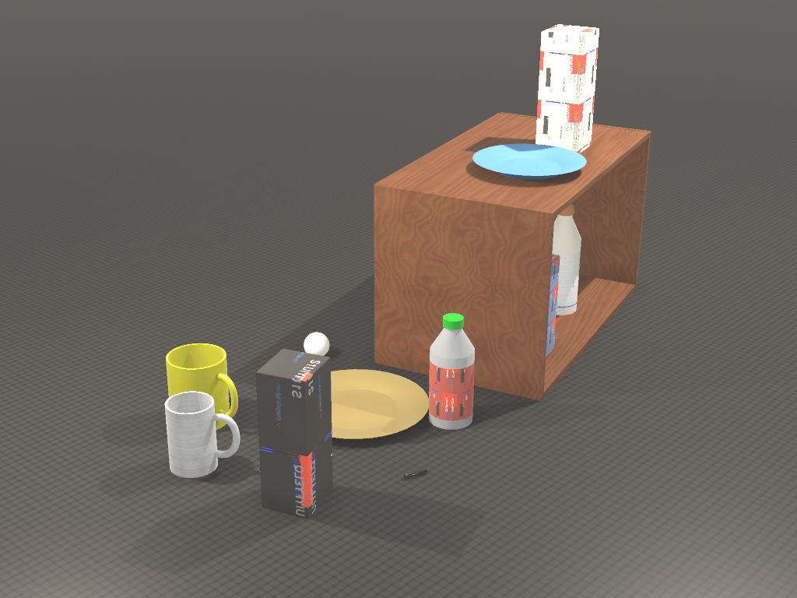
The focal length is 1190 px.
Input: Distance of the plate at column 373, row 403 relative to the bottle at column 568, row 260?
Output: 0.5 meters
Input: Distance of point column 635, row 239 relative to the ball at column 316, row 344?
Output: 0.7 meters
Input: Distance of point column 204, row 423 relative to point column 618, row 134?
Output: 1.0 meters
